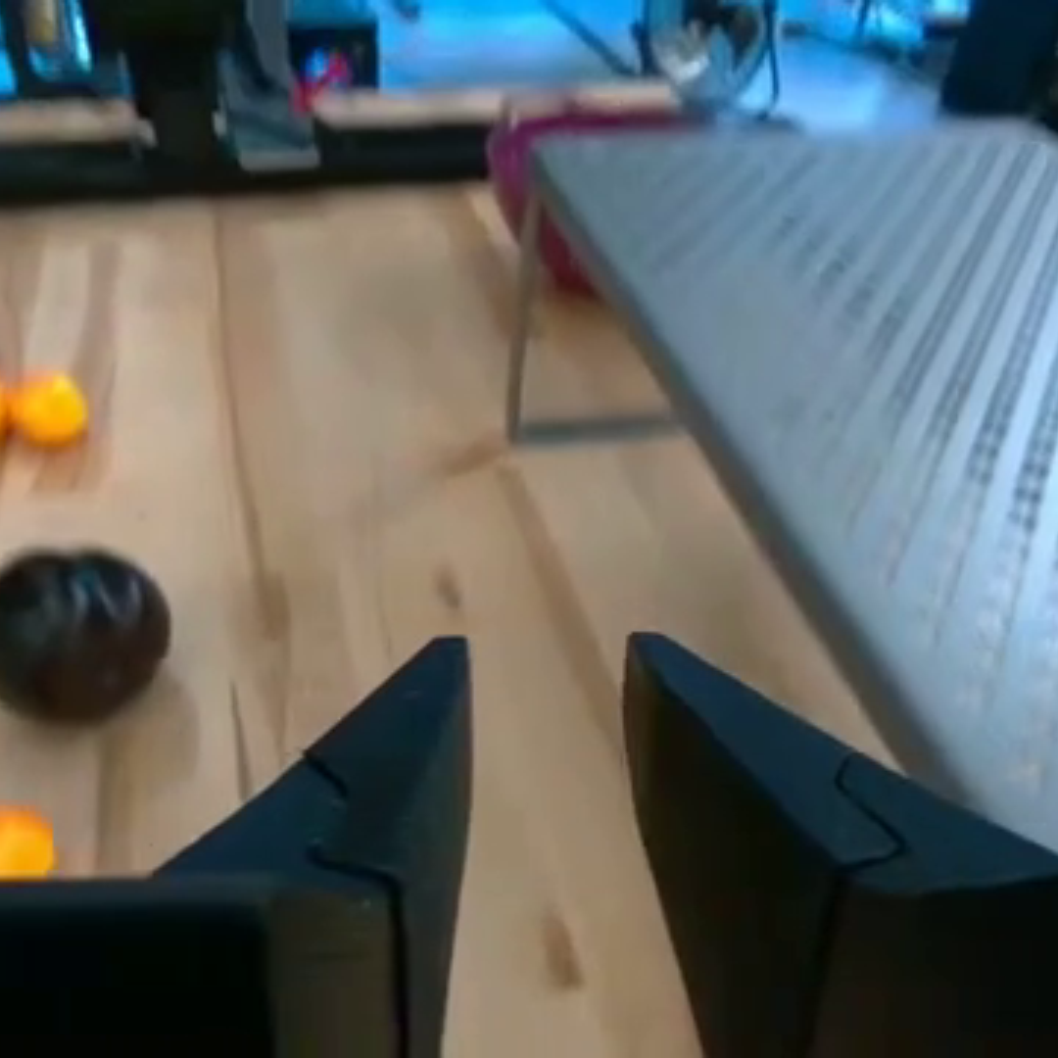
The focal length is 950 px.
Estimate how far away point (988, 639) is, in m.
0.183
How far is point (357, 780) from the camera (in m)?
0.070
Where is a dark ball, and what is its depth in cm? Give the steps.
Pixel: (74, 606)
Edges: (73, 553), (73, 721)
Apparent span = 721 - 553 = 168 px
Real span ~ 5.3 cm
Depth = focal length * real span / apparent span = 950 * 5.3 / 168 = 30.0 cm
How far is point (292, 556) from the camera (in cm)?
38.5
